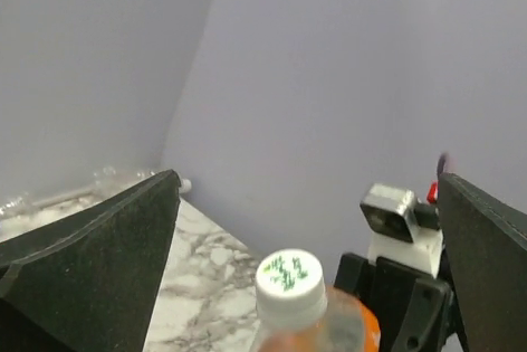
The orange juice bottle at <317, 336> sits 3 inches from the gripper's fingertips.
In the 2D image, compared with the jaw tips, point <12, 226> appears lower.
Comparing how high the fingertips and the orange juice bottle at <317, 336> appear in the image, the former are higher.
